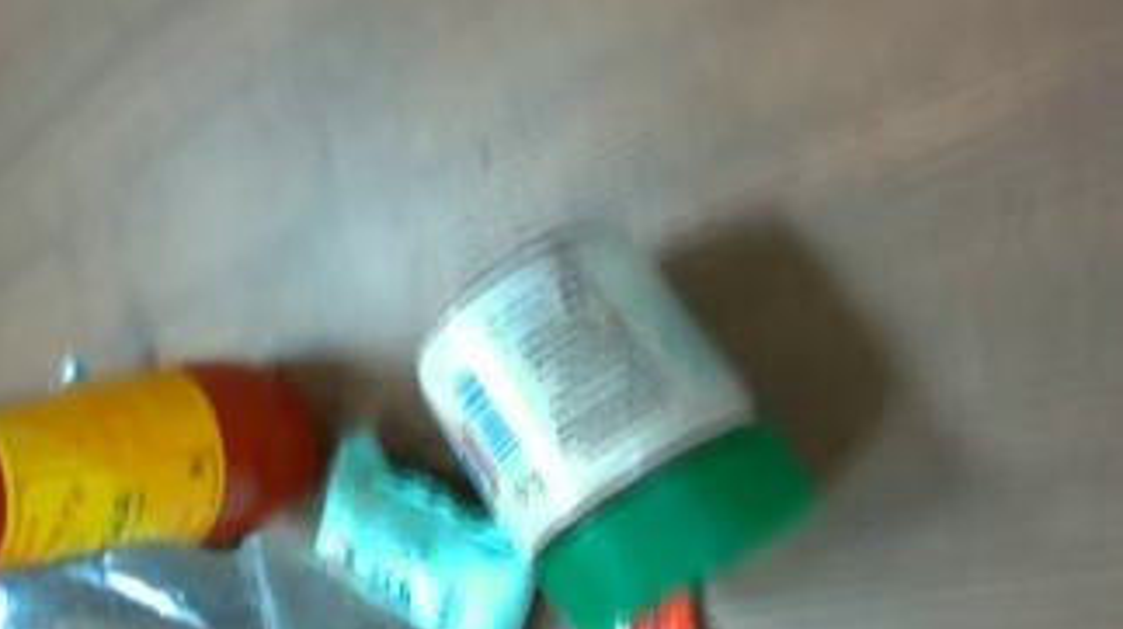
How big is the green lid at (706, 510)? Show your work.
Physical span: about 6.3 cm
Edges: (554, 600), (794, 460)
Span in pixels = sqrt((794 - 554)^2 + (600 - 460)^2) = 278 px
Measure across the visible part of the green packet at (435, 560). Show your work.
Physical span: about 7.5 cm
Edges: (329, 485), (524, 624)
Span in pixels = sqrt((524 - 329)^2 + (624 - 485)^2) = 239 px
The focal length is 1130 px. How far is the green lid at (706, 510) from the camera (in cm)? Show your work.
Distance = focal length * physical span / span in pixels = 1130 * 6.3 / 278 = 25.6 cm
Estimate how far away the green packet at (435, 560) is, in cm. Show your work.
Distance = focal length * physical span / span in pixels = 1130 * 7.5 / 239 = 35.5 cm
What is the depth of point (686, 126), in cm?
29.6
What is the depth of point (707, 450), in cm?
24.6
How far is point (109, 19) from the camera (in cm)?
44.1
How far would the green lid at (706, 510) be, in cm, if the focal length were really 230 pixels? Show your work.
Distance = focal length * physical span / span in pixels = 230 * 6.3 / 278 = 5.2 cm
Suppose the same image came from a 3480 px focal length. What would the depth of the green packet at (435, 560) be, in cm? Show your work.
Distance = focal length * physical span / span in pixels = 3480 * 7.5 / 239 = 109.2 cm
